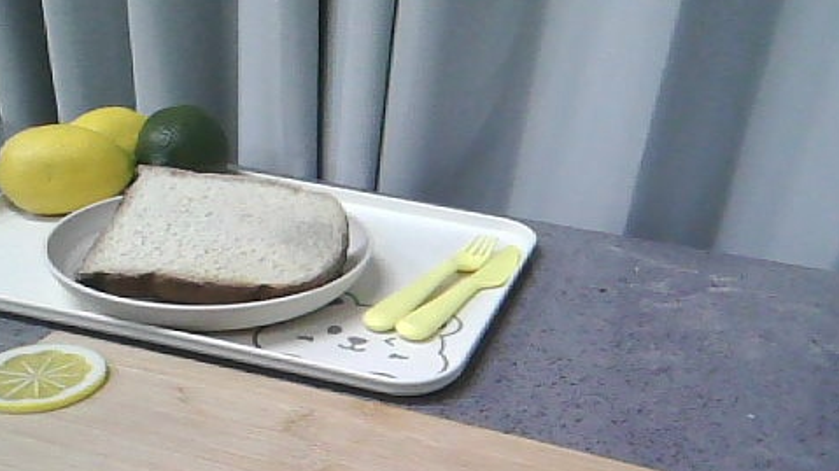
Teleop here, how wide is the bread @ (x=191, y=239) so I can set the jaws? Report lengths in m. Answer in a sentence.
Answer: For the bread @ (x=191, y=239), the width is 0.138 metres.
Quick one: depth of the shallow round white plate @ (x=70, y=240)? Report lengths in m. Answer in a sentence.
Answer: The image puts the shallow round white plate @ (x=70, y=240) at a depth of 0.545 metres.
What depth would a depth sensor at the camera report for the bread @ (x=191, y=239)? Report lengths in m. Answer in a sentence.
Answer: Measured from the camera, the bread @ (x=191, y=239) is 0.507 metres away.
